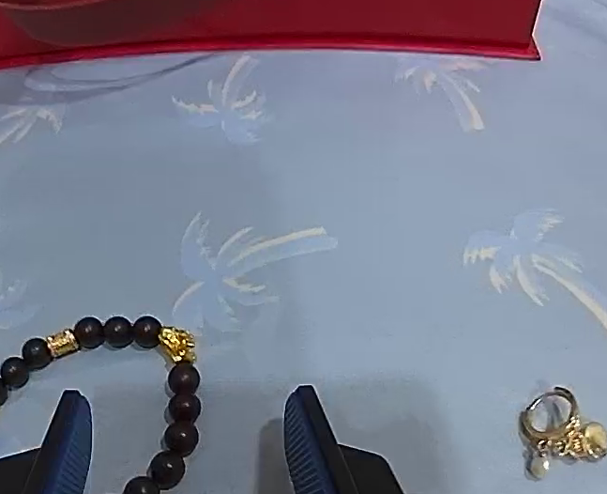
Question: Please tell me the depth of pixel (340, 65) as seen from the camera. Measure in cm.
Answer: approx. 23.6 cm

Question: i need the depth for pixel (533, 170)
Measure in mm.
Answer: approx. 194 mm

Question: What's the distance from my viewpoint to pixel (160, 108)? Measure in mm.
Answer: approx. 220 mm

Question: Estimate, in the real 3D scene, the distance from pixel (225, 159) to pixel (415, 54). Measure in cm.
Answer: approx. 10.2 cm

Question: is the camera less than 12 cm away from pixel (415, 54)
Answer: nope

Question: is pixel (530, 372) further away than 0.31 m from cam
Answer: nope

